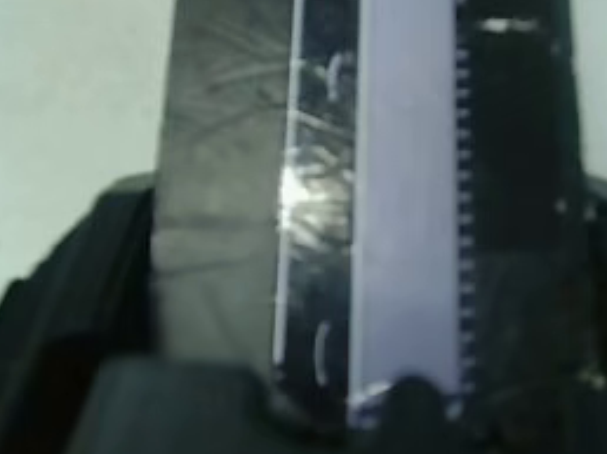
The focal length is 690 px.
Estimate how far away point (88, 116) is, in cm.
14.6
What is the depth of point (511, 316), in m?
0.09
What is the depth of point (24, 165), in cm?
13.9
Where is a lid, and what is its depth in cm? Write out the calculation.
Location: (365, 81)
Edges: (165, 97), (575, 97)
Apparent span = 575 - 165 = 410 px
Physical span ≈ 5.9 cm
Depth = focal length × physical span / apparent span = 690 × 5.9 / 410 = 9.9 cm
